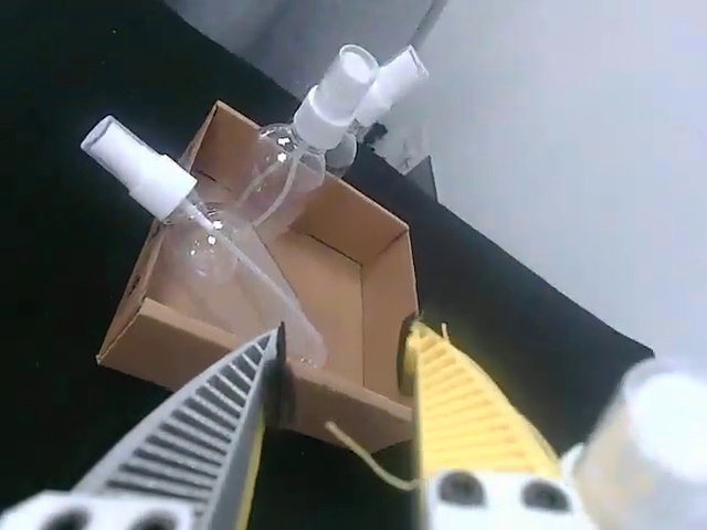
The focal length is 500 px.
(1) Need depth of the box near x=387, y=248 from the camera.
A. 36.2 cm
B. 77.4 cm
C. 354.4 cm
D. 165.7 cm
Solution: A.
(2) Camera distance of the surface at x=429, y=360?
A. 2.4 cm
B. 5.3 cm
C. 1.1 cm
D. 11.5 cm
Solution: D.
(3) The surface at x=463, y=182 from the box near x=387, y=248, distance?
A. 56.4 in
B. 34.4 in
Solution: B.
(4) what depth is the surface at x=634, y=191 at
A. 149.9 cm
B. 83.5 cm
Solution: B.
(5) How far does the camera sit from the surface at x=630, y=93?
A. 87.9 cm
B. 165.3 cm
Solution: A.
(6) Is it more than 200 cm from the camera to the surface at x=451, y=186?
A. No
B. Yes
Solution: A.
